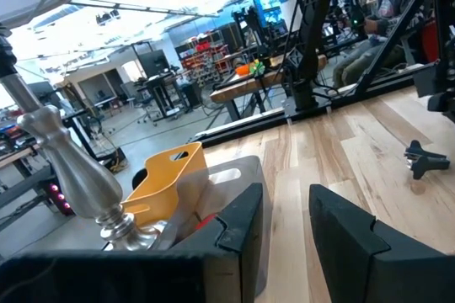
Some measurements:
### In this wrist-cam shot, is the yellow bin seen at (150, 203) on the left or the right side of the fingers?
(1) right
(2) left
(2)

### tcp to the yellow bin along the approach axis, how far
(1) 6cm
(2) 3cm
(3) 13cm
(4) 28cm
(4)

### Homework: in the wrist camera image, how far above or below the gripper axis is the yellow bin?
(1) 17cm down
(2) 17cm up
(1)

